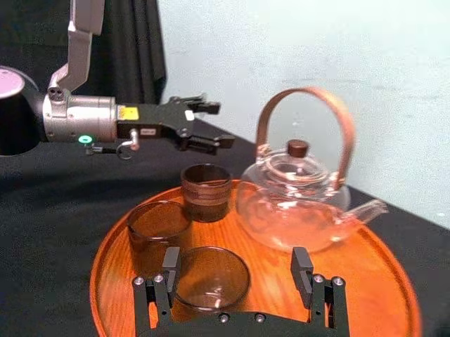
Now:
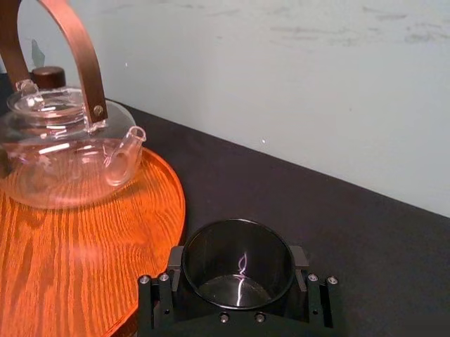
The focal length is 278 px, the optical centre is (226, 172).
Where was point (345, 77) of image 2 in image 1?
out of view
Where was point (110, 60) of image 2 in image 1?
[278, 120]
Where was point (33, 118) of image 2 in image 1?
[286, 179]
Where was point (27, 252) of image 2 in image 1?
[279, 285]
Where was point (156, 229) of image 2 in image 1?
[376, 287]
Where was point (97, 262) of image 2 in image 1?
hidden
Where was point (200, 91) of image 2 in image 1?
[374, 158]
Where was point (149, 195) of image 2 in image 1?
[353, 252]
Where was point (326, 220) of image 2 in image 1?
out of view
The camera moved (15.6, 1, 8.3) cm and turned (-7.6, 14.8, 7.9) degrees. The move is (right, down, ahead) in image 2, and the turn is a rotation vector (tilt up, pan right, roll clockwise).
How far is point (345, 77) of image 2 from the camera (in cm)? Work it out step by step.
Same point in image 1: out of view, so can't triangulate
Estimated depth: about 30.4 cm
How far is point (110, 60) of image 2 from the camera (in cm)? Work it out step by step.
Same point in image 1: (278, 120)
Lens distortion: small
With the camera's turn undone = (278, 120) rotated by (7.6, -14.8, -7.9) degrees = (196, 79)
Disparity in x = 196 - 110 = 86 px
Pixels from centre = 196 - 226 = -30 px
Depth = (focal length * move right - pixels from centre * move ahead) / disparity = (278 * 15.6 - (-30) * 8.3) / 86 = (4336.8 - (-249)) / 86 = 4585.8 / 86 = 53.3 cm
